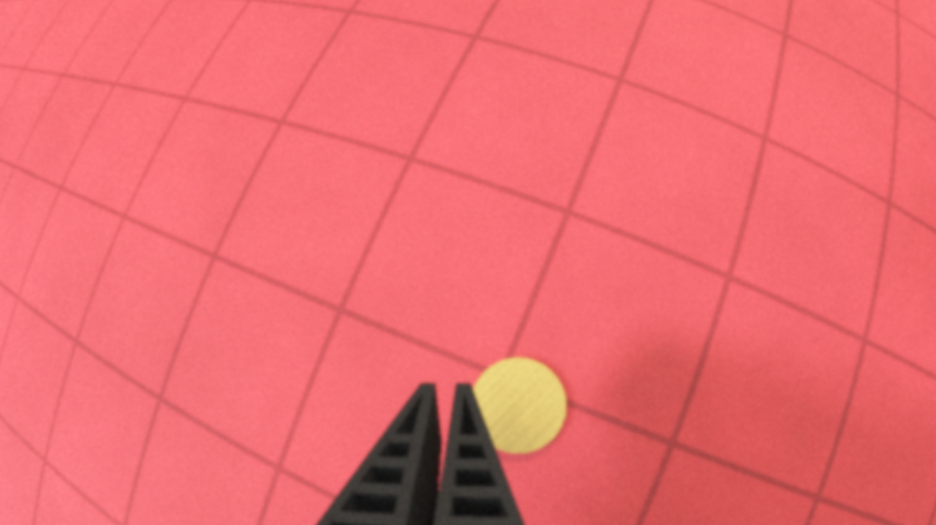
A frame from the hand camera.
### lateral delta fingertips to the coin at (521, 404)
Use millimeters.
right: 14 millimeters

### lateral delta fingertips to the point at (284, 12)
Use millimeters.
left: 69 millimeters

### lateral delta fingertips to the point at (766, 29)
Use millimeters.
right: 97 millimeters

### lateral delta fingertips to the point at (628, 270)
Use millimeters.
right: 42 millimeters

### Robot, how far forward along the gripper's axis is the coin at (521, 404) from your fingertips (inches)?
1.1 inches

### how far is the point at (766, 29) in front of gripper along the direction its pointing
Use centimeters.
11.0 centimeters

